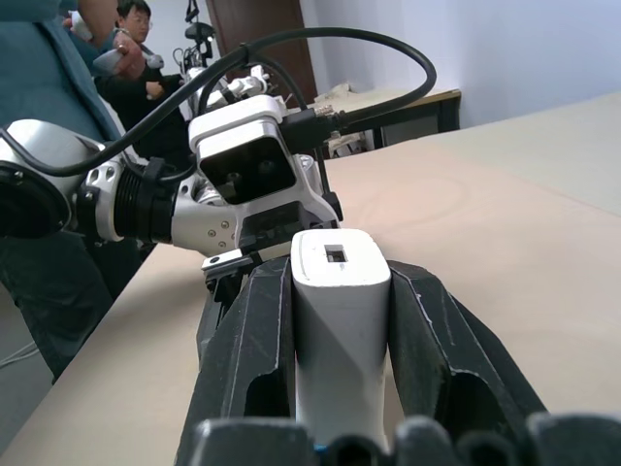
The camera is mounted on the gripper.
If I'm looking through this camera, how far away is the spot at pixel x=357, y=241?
10.1 centimetres.
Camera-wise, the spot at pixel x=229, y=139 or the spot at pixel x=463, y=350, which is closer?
The spot at pixel x=463, y=350.
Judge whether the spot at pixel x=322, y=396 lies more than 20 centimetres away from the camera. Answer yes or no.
No.
